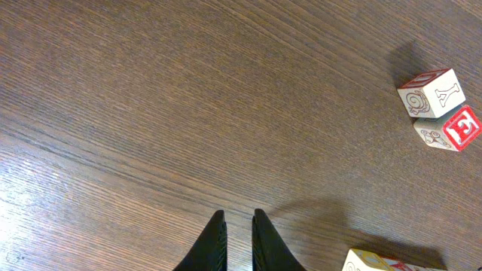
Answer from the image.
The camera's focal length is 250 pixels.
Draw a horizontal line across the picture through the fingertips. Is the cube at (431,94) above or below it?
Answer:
above
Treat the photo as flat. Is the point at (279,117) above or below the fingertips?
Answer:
above
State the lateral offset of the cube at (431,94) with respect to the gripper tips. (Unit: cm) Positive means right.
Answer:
15.7
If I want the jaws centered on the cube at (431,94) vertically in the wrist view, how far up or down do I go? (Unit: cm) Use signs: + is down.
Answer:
-1.5
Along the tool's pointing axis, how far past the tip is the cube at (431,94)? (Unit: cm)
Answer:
12.4
